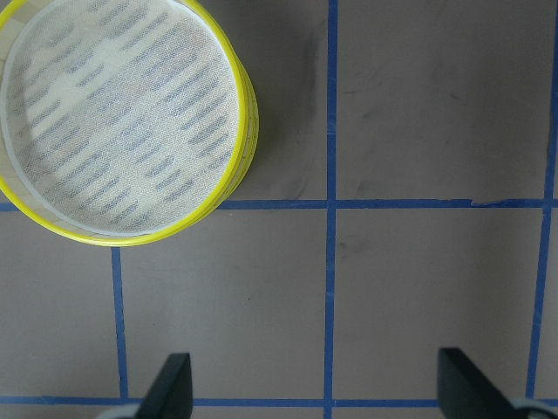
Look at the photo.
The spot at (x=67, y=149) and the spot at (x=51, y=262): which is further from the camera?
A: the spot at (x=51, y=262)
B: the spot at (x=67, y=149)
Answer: A
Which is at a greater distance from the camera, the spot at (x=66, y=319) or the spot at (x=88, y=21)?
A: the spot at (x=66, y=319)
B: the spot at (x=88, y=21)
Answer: A
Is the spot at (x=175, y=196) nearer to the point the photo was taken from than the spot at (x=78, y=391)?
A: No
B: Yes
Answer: B
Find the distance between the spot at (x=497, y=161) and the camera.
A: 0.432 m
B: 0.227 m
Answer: A
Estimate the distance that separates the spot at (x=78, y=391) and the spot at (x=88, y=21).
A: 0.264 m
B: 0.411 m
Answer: B
